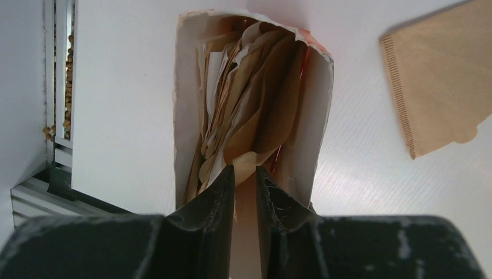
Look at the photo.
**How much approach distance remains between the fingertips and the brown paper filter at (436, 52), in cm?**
9.0

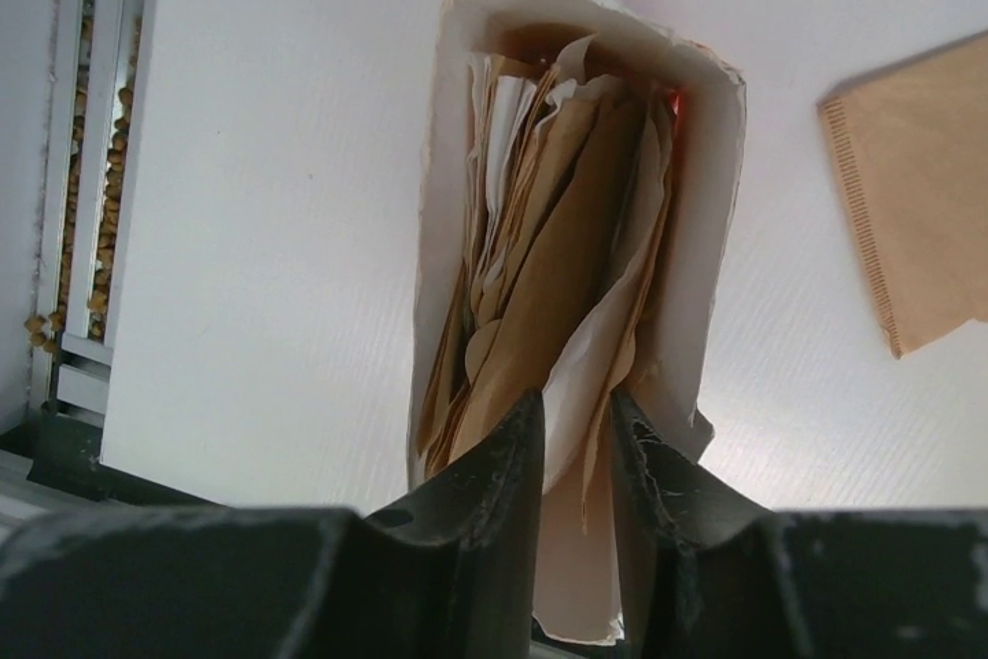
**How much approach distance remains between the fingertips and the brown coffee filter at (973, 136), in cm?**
12.0

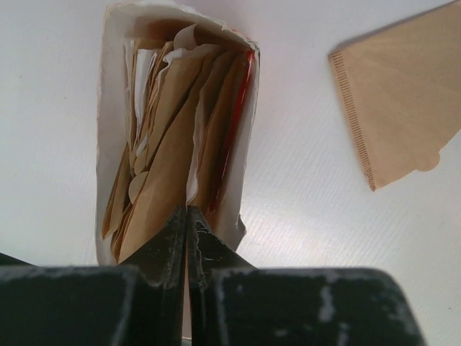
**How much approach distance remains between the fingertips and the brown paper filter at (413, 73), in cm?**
10.9

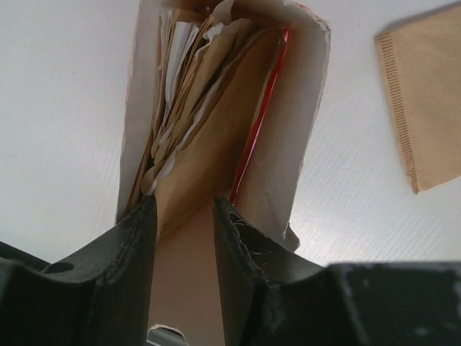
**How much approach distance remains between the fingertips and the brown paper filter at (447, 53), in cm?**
9.7

